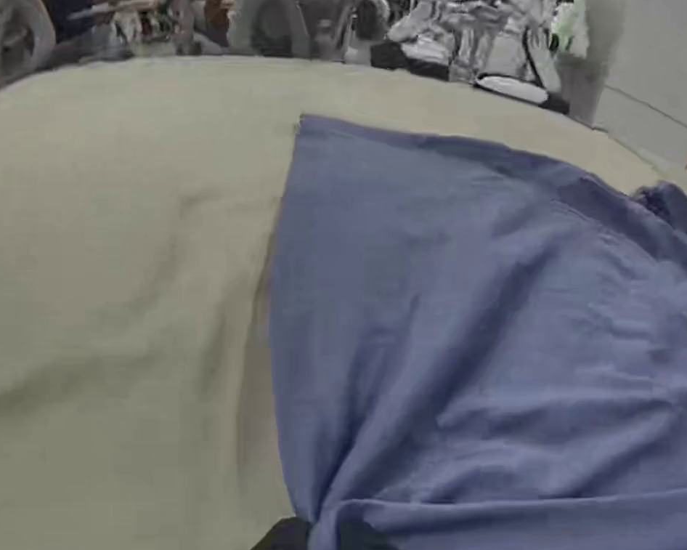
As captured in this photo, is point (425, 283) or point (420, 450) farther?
point (425, 283)

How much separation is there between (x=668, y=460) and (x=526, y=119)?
0.806 metres

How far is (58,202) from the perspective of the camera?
0.935 feet

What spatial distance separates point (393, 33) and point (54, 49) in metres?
2.962

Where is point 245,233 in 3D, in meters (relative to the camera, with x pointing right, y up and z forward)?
(-0.063, 0.028, 0.264)

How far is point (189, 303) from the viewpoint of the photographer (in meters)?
0.201

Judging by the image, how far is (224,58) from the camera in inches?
36.21

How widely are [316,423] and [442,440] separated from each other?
0.050 metres

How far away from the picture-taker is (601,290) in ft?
0.855

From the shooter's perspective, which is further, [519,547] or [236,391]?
[236,391]

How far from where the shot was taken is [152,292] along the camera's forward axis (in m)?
0.207

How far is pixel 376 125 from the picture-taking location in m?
0.518

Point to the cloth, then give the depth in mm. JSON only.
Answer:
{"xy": [523, 331], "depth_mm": 208}

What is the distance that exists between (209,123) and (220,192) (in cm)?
20.2

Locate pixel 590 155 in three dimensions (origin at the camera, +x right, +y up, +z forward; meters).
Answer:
(0.455, 0.237, 0.674)

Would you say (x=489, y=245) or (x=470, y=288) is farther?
(x=489, y=245)

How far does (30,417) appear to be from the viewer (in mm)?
132

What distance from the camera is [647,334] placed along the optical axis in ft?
0.746
